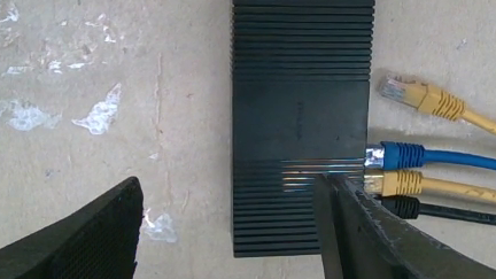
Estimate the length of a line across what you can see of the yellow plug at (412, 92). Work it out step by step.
Physical size ≈ 4.7 cm
Endpoints: (380, 82), (464, 110)
Size in the image = √((464 − 380)² + (110 − 82)²) = 89 px
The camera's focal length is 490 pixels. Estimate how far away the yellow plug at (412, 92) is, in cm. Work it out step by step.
Distance from the camera = focal length × physical size / size in the image = 490 × 4.7 / 89 = 25.9 cm
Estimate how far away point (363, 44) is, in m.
0.230
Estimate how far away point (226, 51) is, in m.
0.250
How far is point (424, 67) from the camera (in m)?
0.262
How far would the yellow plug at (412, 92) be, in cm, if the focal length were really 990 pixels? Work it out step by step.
Distance from the camera = focal length × physical size / size in the image = 990 × 4.7 / 89 = 52.3 cm
